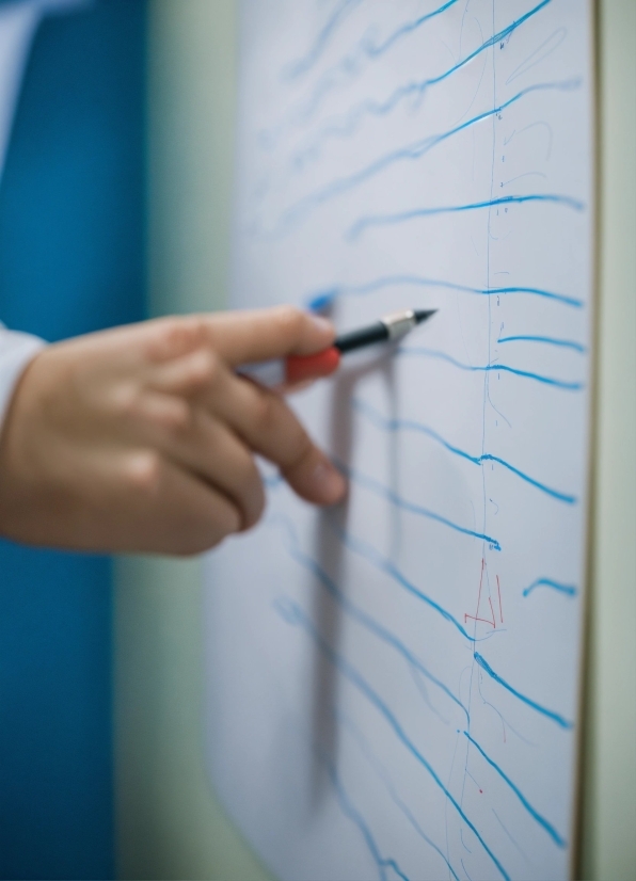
What depth would a depth sensor at the camera report for the marker pen at x=333, y=354? Answer in a sentence. -> From the viewpoint of this photo, the marker pen at x=333, y=354 is 37.1 cm away.
Between the marker pen at x=333, y=354 and the point at x=342, y=412, what's the distance? Answer in a sentence. -> Taking depth into account, the marker pen at x=333, y=354 and the point at x=342, y=412 are 4.4 cm apart.
Camera-to-point at x=342, y=412 range? Answer in a sentence. -> The camera sees the point at x=342, y=412 at a depth of 40.7 cm.
What's the camera's distance to the point at x=351, y=429? Answer in a sentence. -> The z-distance from the camera to the point at x=351, y=429 is 40.0 cm.
